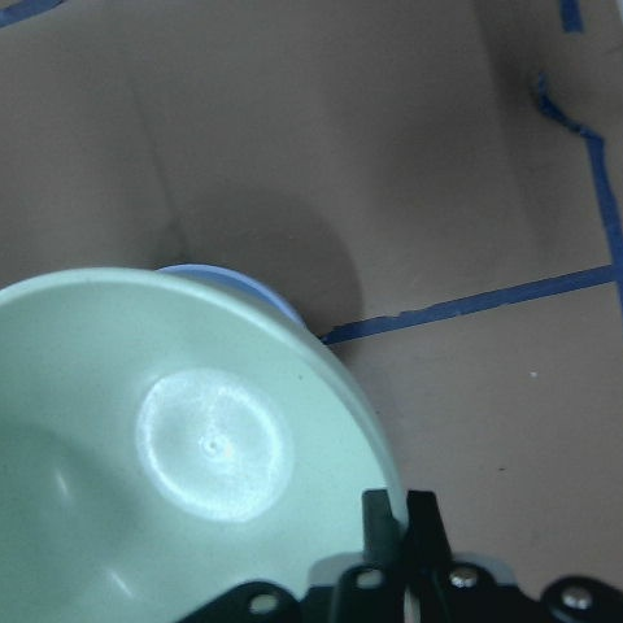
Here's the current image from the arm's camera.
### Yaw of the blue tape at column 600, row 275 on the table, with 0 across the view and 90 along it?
15 deg

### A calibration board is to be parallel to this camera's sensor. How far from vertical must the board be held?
73 deg

